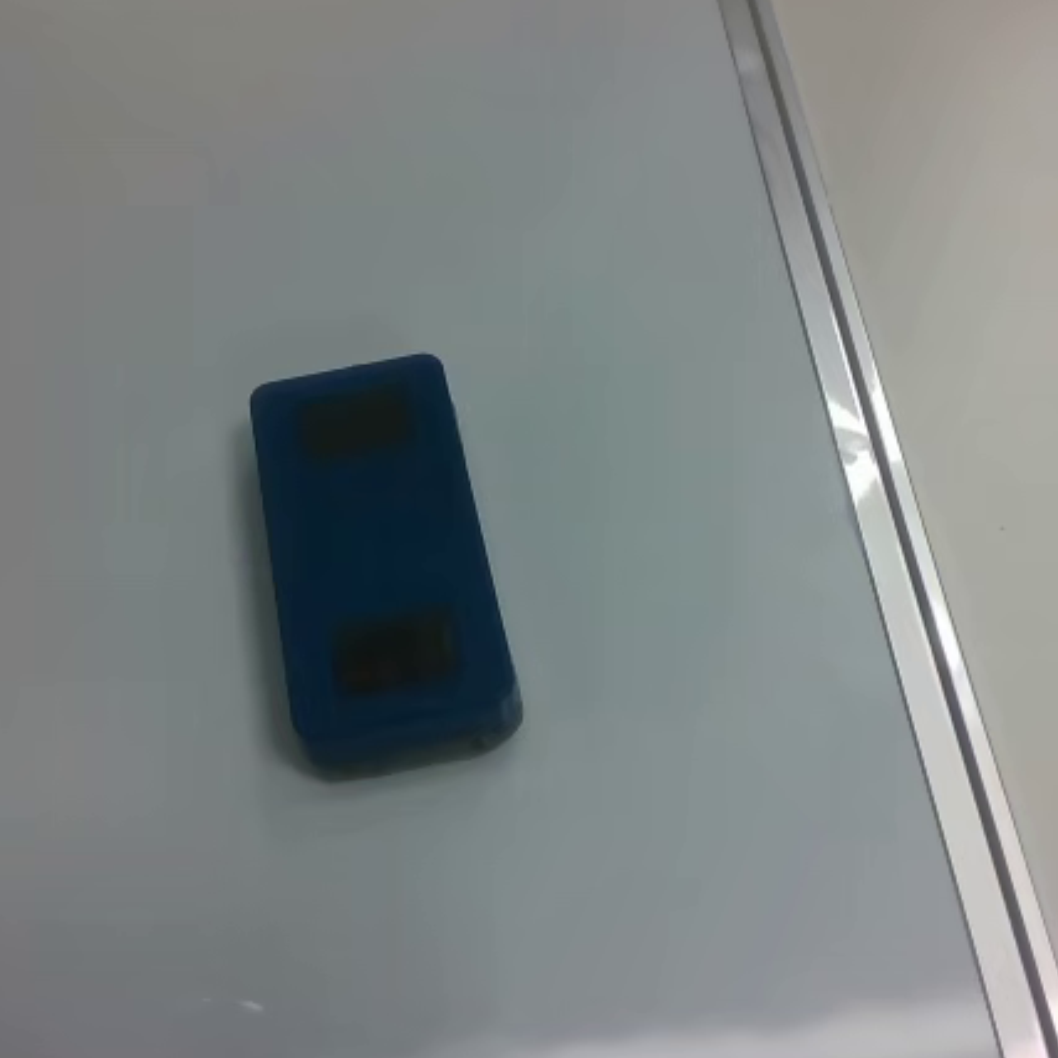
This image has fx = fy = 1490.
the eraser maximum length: 11.3 cm
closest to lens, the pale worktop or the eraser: the eraser
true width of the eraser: 5.6 cm
